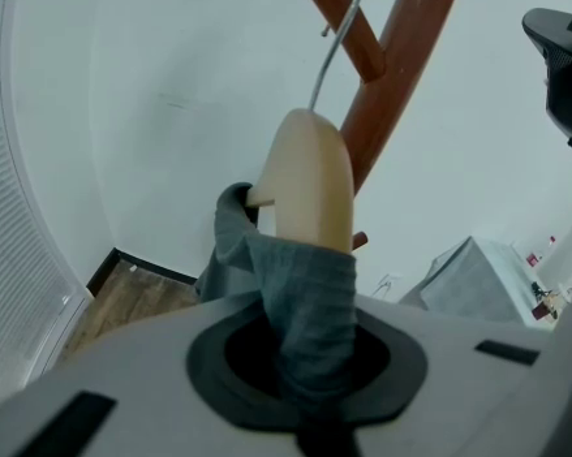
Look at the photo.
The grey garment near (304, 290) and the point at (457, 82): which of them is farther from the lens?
The point at (457, 82)
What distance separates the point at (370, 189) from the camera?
0.563 metres
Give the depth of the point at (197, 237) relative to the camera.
0.726 metres
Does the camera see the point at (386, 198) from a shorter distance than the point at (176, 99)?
No
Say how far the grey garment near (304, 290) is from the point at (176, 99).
0.563 metres
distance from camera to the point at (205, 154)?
0.504 metres
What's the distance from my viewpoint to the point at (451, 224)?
0.649 metres
